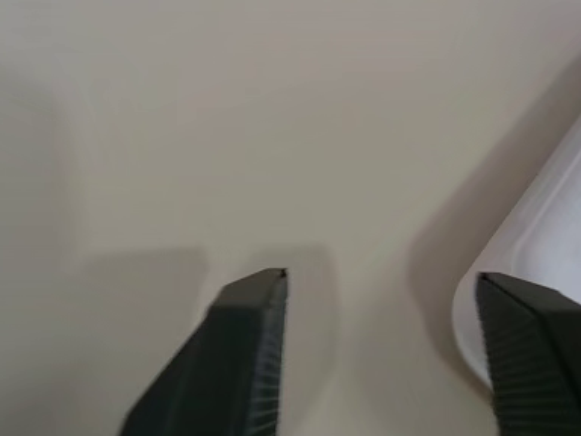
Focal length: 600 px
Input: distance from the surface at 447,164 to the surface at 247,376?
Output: 10.8 centimetres.
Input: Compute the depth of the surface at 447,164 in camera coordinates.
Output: 16.0 centimetres.
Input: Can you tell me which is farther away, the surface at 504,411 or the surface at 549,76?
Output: The surface at 549,76.
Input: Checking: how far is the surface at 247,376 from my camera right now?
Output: 6.8 centimetres.
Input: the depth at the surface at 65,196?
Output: 12.1 centimetres.
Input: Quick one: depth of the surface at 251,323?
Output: 7.5 centimetres.
